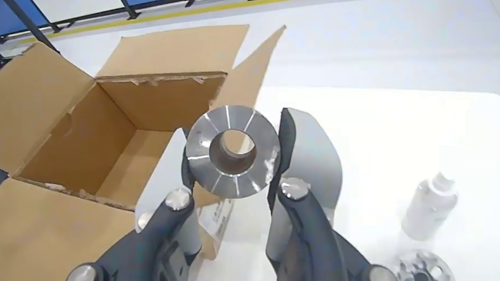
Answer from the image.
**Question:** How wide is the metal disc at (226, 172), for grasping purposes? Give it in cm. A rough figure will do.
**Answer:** 4 cm, roughly.

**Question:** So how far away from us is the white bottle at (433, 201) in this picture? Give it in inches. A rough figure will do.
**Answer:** About 11 in.

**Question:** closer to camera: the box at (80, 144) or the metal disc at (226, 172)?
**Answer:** The metal disc, it seems.

